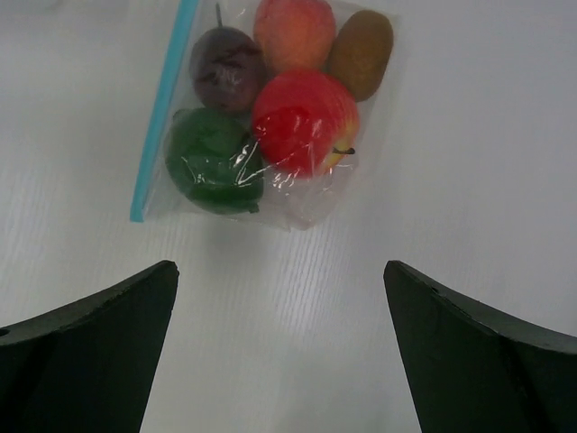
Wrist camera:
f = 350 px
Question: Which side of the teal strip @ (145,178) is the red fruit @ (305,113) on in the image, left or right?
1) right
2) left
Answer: 1

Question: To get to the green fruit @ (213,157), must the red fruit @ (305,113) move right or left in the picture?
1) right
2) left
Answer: 2

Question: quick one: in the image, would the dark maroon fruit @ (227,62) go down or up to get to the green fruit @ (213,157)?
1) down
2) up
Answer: 1

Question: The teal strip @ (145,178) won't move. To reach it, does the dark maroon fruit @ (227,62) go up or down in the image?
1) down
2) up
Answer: 1

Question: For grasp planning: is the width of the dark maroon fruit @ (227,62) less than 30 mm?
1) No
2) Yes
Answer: 1

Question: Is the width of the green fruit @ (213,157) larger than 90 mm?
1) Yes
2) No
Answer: 2

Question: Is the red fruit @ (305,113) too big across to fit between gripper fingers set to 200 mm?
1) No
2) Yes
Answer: 1

